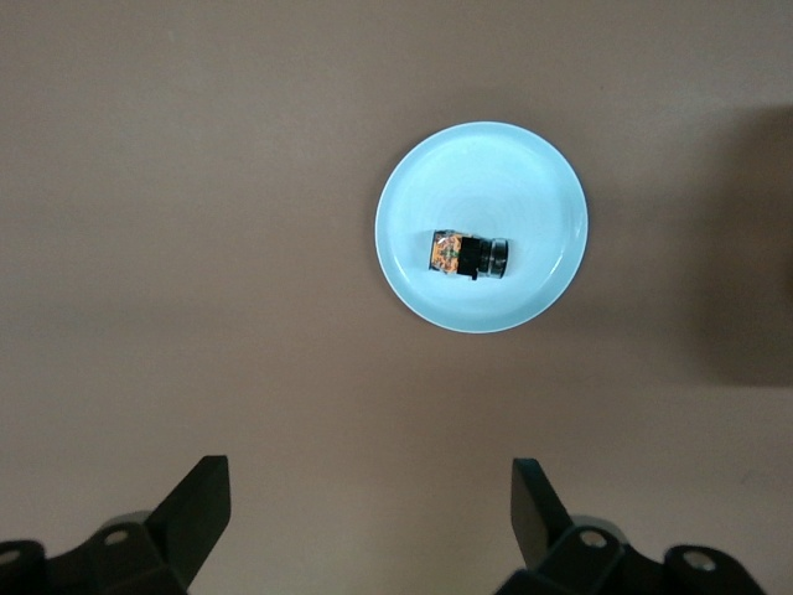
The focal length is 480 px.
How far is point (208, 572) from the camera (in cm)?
56.4
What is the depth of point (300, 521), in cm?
53.7
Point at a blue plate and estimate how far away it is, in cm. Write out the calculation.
Position in the image: (480, 179)
Endpoints: (376, 227), (586, 227)
Size in pixels = 586 - 376 = 210 px
Real size ~ 18.5 cm
Depth = focal length * real size / size in pixels = 480 * 18.5 / 210 = 42.3 cm
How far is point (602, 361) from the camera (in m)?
0.47
